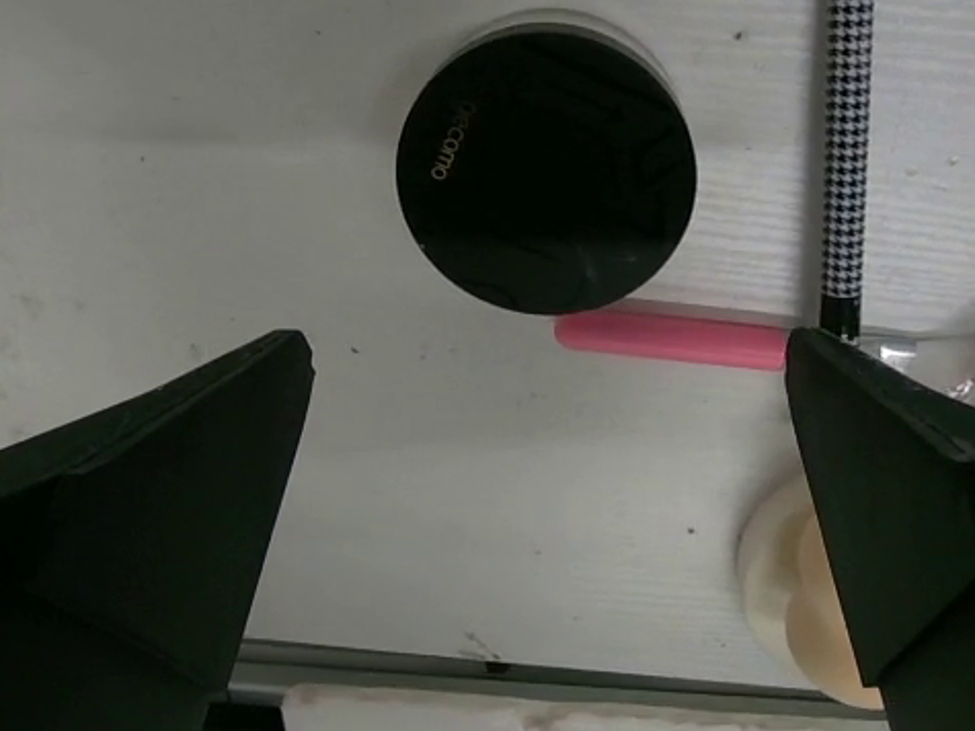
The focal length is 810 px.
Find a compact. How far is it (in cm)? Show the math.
Pixel: (549, 173)
Endpoints: (397, 168), (694, 168)
Size in the image = 694 - 397 = 297 px
Actual size: about 6.1 cm
Depth = focal length * actual size / size in the image = 810 * 6.1 / 297 = 16.6 cm
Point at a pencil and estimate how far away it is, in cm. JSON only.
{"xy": [848, 122], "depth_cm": 17.7}
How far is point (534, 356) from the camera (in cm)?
21.5
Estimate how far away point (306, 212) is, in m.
0.198
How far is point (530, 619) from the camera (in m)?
0.262
